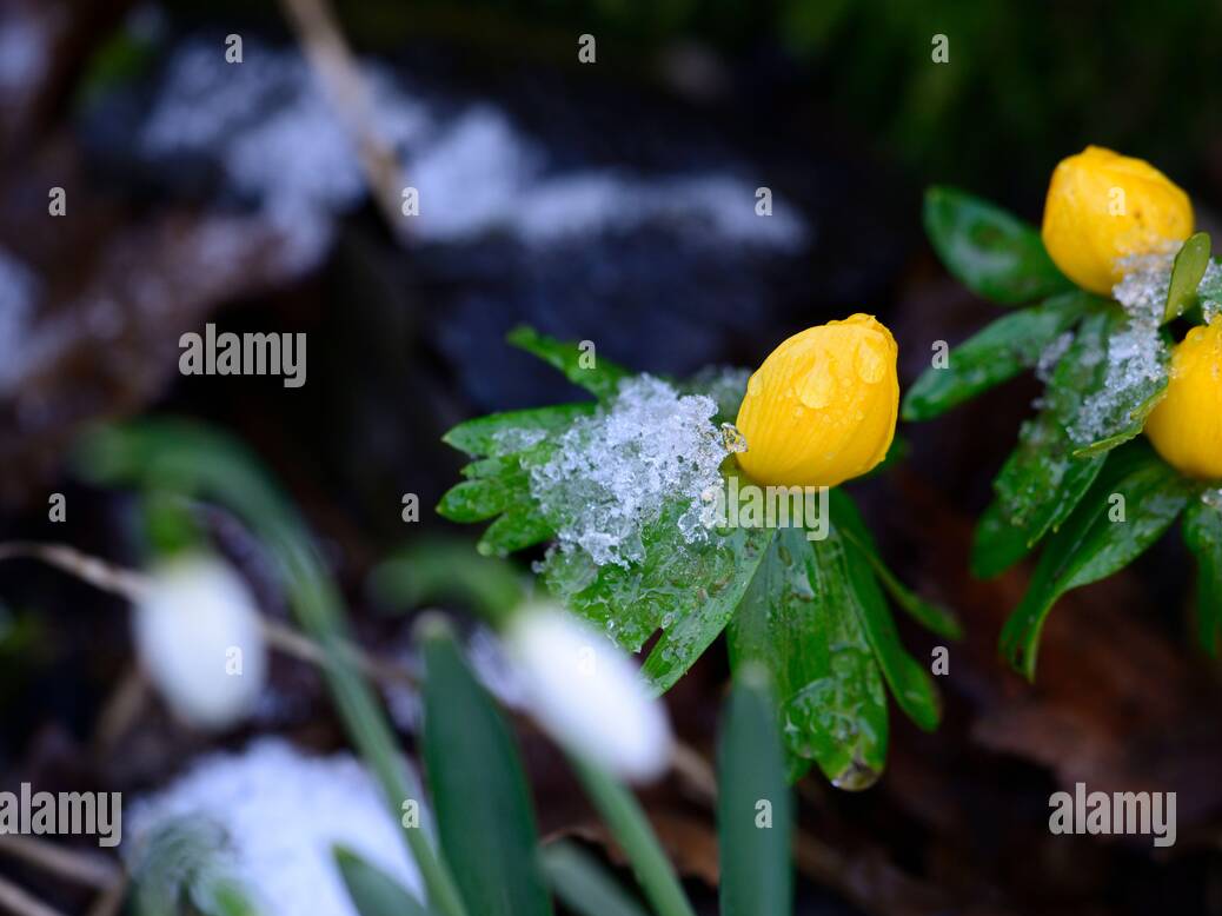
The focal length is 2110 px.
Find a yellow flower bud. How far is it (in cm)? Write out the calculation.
Position in the image: (822, 404)
Endpoints: (758, 483), (885, 327)
Apparent span = sqrt((885 - 758)**2 + (483 - 327)**2) = 201 px
Physical span ~ 1.9 cm
Distance = focal length * physical span / apparent span = 2110 * 1.9 / 201 = 19.9 cm
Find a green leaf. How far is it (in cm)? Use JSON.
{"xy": [489, 830], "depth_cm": 20.1}
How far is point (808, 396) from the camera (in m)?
0.196
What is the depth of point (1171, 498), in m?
0.210
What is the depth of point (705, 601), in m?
0.201
